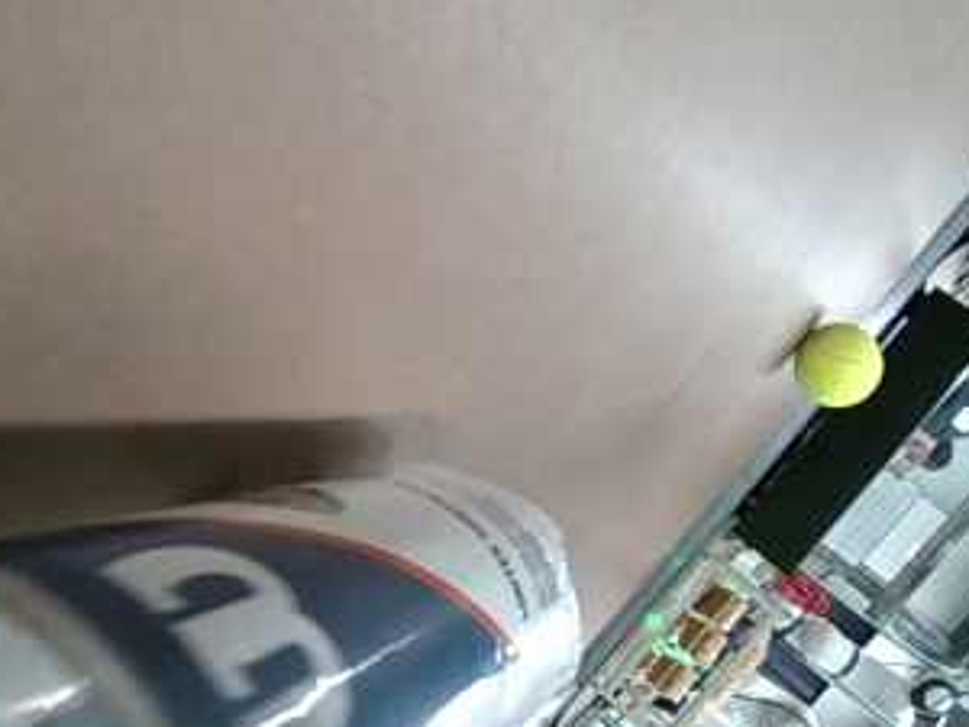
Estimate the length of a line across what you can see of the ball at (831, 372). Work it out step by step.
Real size ~ 6.4 cm
Edge pixels: (809, 395), (868, 336)
Apparent size = sqrt((868 - 809)**2 + (395 - 336)**2) = 83 px
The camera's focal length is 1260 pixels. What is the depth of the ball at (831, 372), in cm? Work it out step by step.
Depth = focal length * real size / apparent size = 1260 * 6.4 / 83 = 97.2 cm
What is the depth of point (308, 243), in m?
0.203
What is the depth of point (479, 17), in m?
0.198
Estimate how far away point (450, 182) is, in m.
0.233
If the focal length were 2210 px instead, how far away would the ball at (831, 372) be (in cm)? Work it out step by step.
Depth = focal length * real size / apparent size = 2210 * 6.4 / 83 = 170.4 cm
